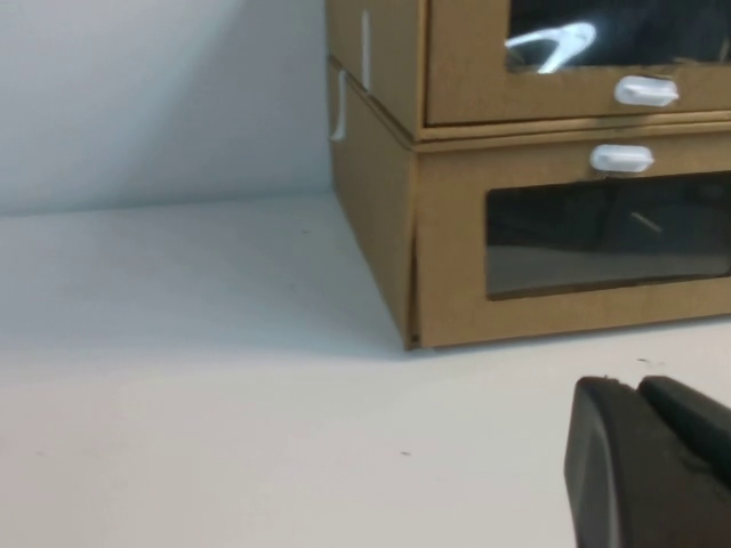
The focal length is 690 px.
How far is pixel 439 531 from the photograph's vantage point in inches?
12.84

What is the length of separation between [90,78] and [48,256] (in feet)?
0.562

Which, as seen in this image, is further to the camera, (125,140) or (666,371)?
(125,140)

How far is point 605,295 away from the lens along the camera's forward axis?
45.8cm

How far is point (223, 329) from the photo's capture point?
1.602 feet

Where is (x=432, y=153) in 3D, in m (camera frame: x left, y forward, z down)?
(-0.043, 0.397, -0.074)

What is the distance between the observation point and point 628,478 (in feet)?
0.275

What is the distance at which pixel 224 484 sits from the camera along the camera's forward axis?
35.6 centimetres

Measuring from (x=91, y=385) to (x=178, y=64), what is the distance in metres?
0.342

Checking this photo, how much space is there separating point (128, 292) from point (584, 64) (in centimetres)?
36.3

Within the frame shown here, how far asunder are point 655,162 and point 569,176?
5.6cm

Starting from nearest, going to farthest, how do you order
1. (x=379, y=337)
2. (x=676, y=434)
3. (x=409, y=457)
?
(x=676, y=434) < (x=409, y=457) < (x=379, y=337)

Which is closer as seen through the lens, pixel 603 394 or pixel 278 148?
pixel 603 394

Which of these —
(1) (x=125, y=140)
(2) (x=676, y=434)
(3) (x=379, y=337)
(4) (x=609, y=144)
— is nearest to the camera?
(2) (x=676, y=434)

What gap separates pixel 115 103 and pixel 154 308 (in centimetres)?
24.5

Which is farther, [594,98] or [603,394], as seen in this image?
[594,98]

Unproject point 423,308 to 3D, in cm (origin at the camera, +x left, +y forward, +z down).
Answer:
(-4.1, 43.7, 1.6)

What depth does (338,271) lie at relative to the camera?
1.862 ft

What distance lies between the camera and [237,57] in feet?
2.141

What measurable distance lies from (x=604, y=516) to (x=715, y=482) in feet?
0.052

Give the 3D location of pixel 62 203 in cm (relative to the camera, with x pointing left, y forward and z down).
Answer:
(29.2, 68.9, -7.8)

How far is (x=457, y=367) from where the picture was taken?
17.47 inches

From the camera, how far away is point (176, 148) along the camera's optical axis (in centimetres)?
68.2
